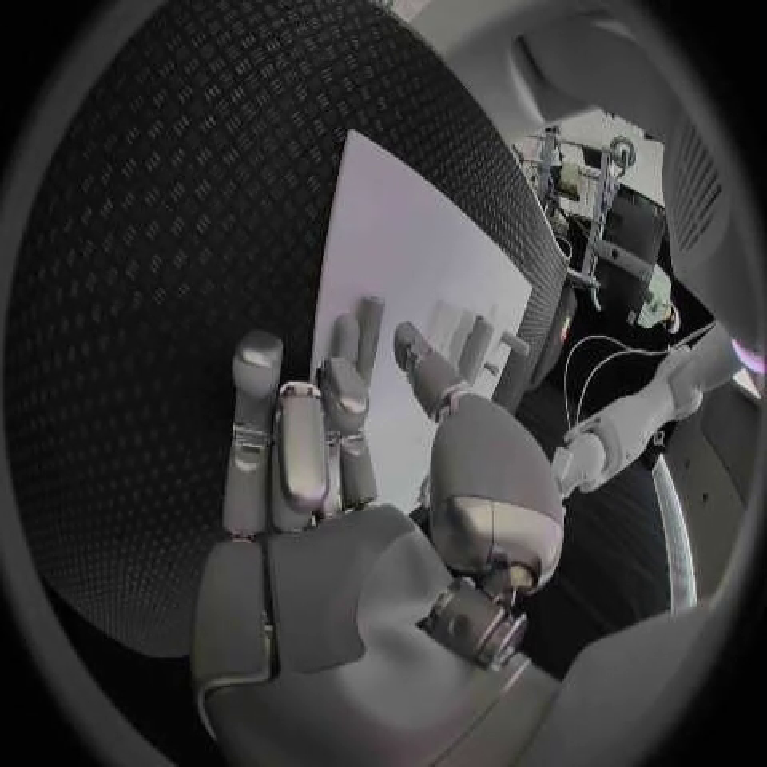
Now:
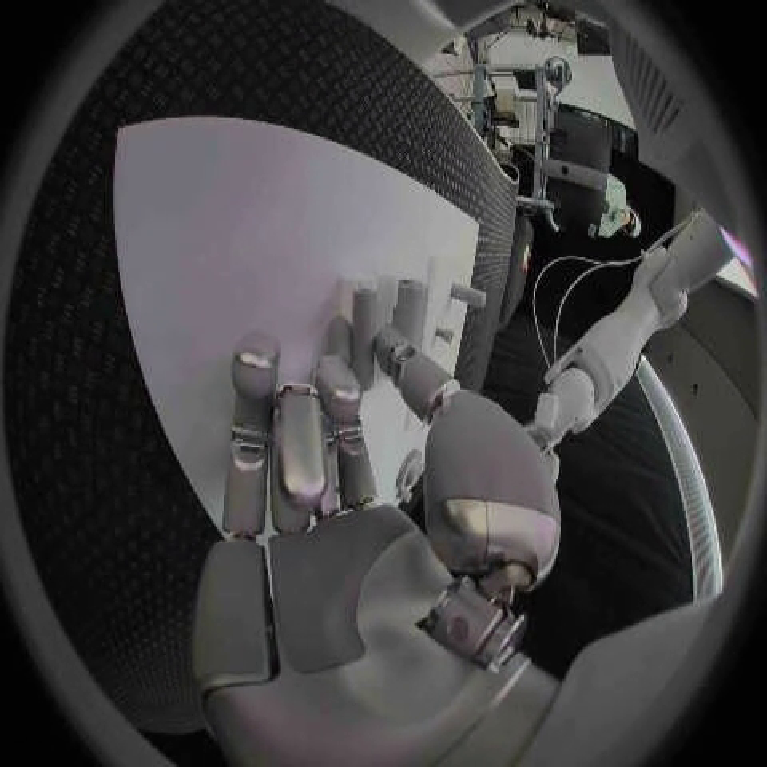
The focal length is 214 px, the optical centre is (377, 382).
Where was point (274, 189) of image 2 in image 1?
[425, 223]
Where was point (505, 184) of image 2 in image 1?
[558, 257]
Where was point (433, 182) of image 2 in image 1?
[507, 247]
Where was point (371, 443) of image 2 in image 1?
[422, 433]
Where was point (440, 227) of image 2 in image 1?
[504, 283]
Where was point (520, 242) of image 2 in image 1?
[561, 313]
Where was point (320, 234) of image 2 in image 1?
[440, 263]
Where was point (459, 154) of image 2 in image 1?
[527, 228]
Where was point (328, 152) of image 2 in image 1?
[455, 210]
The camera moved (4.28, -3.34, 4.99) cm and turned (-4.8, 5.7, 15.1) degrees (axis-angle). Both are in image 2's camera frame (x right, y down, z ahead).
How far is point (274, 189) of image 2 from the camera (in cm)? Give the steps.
Same point in image 1: (425, 223)
Lens distortion: too large to triangulate
Depth by eye ≈ 7.7 cm
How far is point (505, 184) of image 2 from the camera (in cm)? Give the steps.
Same point in image 1: (558, 257)
Lens distortion: too large to triangulate
Depth by eye ≈ 35.2 cm
